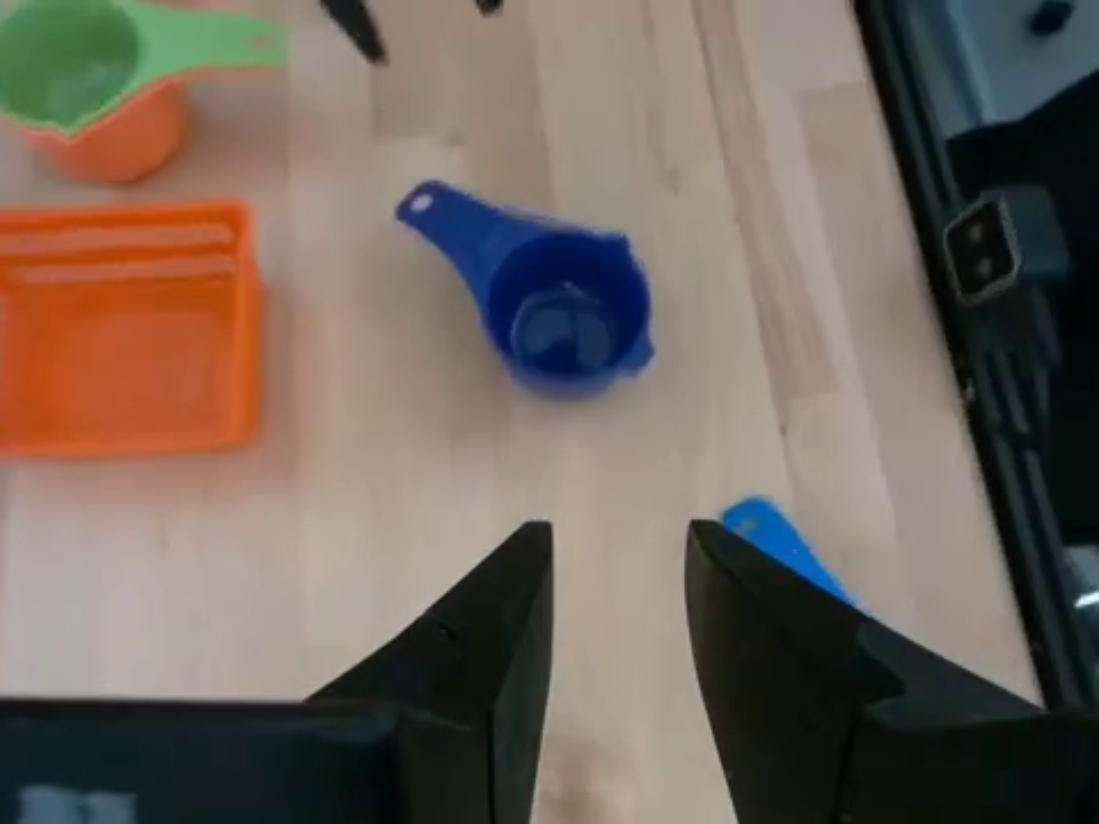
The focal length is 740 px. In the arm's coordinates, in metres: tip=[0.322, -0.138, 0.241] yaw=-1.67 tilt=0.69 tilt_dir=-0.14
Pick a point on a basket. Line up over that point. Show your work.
Basket: pixel (74, 346)
Spot straight below the gripper: (552, 642)
Error right in the picture ≈ -0.241 m
Error up in the picture ≈ 0.141 m
Picture right, in the arm's axes = (cos(yaw), sin(yaw)) = (cos(-1.67), sin(-1.67)) = (-0.099, -0.995)
Picture up, in the arm's axes = (-sin(yaw), cos(yaw)) = (0.995, -0.099)
Move = error right × picture right + error up × picture up = -0.241 × (-0.099, -0.995) + 0.141 × (0.995, -0.099) = (0.164, 0.226) m
New position = tip + move = (0.322, -0.138) + (0.164, 0.226) = (0.486, 0.088) m
Length of the move = √(0.164² + 0.226²) = 0.279 m
Lined up before the move (within 0.02 m)? 0.279 ≥ 0.02, so no
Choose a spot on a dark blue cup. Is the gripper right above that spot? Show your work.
Dark blue cup: pixel (552, 275)
Spot straight below the gripper: (552, 642)
Error right in the picture ≈ 0.000 m
Error up in the picture ≈ 0.173 m
Picture right, in the arm's axes = (cos(yaw), sin(yaw)) = (cos(-1.67), sin(-1.67)) = (-0.099, -0.995)
Picture up, in the arm's axes = (-sin(yaw), cos(yaw)) = (0.995, -0.099)
Move = error right × picture right + error up × picture up = 0.000 × (-0.099, -0.995) + 0.173 × (0.995, -0.099) = (0.172, -0.017) m
New position = tip + move = (0.322, -0.138) + (0.172, -0.017) = (0.494, -0.155) m
Length of the move = √(0.172² + (-0.017)²) = 0.173 m
Lined up (within 0.02 m)? 0.173 ≥ 0.02, so no
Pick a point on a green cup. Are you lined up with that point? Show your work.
Green cup: pixel (74, 56)
Spot straight below the gripper: (552, 642)
Error right in the picture ≈ -0.255 m
Error up in the picture ≈ 0.295 m
Picture right, in the arm's axes = (cos(yaw), sin(yaw)) = (cos(-1.67), sin(-1.67)) = (-0.099, -0.995)
Picture up, in the arm's axes = (-sin(yaw), cos(yaw)) = (0.995, -0.099)
Move = error right × picture right + error up × picture up = -0.255 × (-0.099, -0.995) + 0.295 × (0.995, -0.099) = (0.319, 0.225) m
New position = tip + move = (0.322, -0.138) + (0.319, 0.225) = (0.641, 0.087) m
Length of the move = √(0.319² + 0.225²) = 0.390 m
Lined up (within 0.02 m)? 0.390 ≥ 0.02, so no
